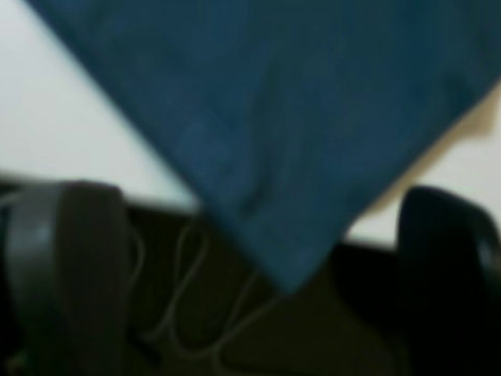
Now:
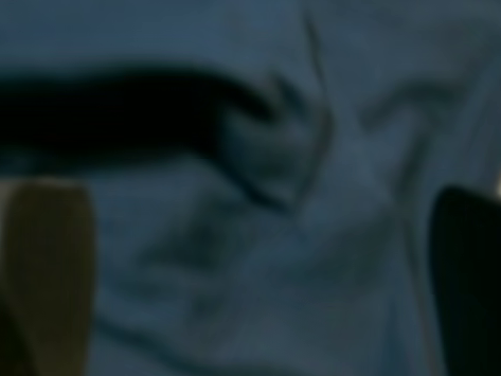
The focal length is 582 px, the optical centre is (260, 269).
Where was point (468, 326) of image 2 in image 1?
on the gripper
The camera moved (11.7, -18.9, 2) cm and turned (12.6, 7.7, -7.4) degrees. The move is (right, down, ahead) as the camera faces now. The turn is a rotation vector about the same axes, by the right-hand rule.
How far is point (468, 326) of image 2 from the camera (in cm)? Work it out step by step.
In image 1: it moves with the camera, so can't triangulate
Depth by eye: about 8.8 cm
